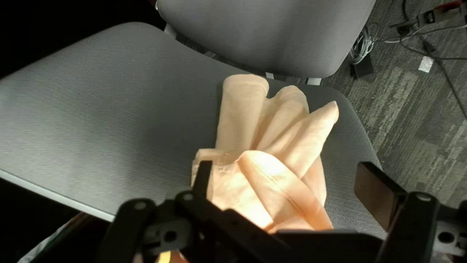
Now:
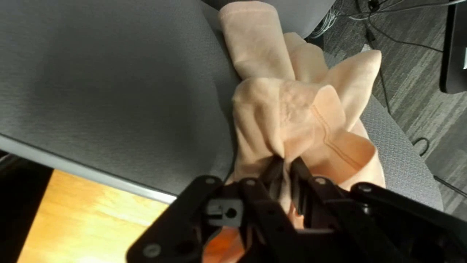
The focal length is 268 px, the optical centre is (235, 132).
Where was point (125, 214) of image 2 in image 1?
hidden
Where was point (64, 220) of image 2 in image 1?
hidden
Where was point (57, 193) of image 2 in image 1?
hidden
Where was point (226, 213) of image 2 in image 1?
on the gripper
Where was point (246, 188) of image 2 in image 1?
on the gripper
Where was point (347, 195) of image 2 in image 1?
on the gripper
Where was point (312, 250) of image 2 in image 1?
on the gripper
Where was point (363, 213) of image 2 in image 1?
on the gripper
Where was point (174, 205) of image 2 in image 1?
on the gripper
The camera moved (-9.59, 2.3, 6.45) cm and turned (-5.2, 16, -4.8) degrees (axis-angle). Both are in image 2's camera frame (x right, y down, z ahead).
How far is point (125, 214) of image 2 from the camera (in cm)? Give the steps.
Match in image 1: hidden, so can't triangulate
Estimated depth ≈ 32.9 cm
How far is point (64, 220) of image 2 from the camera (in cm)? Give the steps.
Match in image 1: hidden, so can't triangulate
Estimated depth ≈ 31.7 cm
